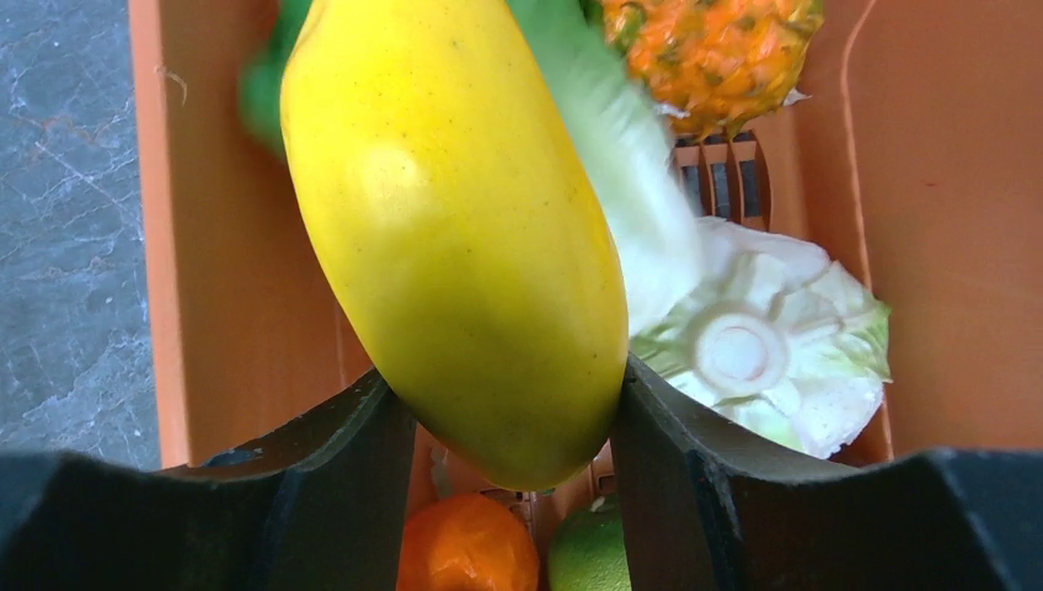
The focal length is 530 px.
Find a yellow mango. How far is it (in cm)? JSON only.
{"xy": [461, 239], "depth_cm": 8.8}
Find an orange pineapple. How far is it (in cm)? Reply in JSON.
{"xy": [715, 52], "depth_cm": 20.3}
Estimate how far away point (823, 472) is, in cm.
6.3
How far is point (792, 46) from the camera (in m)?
0.205
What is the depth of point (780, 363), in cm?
20.3
